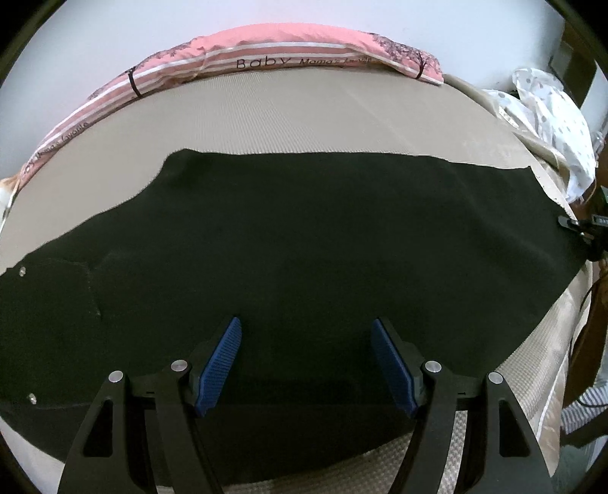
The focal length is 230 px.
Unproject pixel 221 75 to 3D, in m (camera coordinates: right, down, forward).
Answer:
(-0.145, -0.315, 0.299)

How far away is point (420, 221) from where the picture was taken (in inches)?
6.63

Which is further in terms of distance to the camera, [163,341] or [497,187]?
[497,187]

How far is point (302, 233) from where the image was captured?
0.505 feet

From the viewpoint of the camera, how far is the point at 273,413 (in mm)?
102

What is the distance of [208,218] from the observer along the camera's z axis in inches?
5.99

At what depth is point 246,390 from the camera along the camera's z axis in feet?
0.348

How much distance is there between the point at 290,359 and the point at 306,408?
29 millimetres

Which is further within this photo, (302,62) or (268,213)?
(302,62)

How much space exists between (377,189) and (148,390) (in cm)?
19.8

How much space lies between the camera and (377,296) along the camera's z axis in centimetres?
13.6

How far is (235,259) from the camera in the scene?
0.141 metres

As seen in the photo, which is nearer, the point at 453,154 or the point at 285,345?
the point at 285,345

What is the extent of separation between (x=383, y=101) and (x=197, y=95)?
0.280 metres

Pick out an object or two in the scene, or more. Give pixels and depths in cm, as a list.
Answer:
- mat [285,113]: 23.9 cm
- black pants [304,236]: 15.3 cm

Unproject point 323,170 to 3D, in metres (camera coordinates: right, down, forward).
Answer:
(0.016, -0.072, 0.186)

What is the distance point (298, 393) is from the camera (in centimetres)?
10.8

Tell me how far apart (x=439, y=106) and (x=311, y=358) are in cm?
45.4
